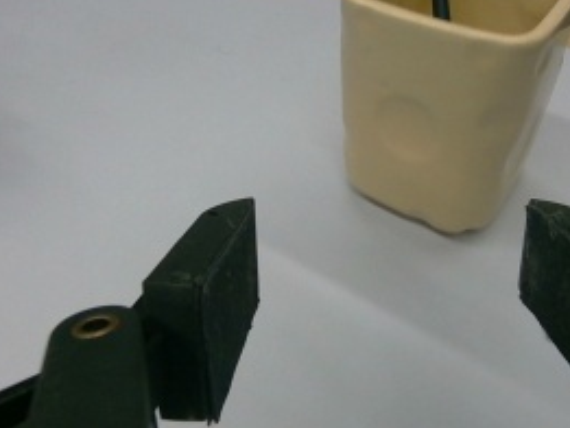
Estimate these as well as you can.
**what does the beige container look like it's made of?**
It looks like glazed ceramic.

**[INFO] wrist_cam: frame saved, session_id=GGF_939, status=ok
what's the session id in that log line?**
Session id is GGF_939

**What depth would a depth sensor at the camera report for the cup near (457, 81) (millimeters)?**
About 163 millimetres

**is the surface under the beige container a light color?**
Yes, it's a pale white-grey surface.

**What's the 3D distance point (341, 184) to the cup near (457, 81) (millimeters)?**
About 109 millimetres

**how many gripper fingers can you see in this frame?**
Two gripper fingers are visible, one on each side.

